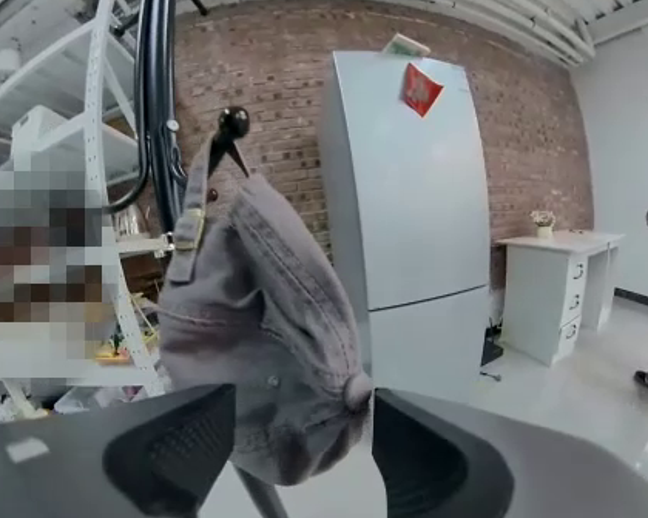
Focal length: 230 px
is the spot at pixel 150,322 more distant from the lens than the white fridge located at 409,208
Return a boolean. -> true
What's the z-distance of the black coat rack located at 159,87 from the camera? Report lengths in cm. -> 17.8 centimeters
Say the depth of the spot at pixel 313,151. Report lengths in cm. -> 119.9 centimeters
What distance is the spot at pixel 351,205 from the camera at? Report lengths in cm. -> 74.7 centimeters
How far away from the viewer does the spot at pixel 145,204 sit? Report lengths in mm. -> 1049 millimeters
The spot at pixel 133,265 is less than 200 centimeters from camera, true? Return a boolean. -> true
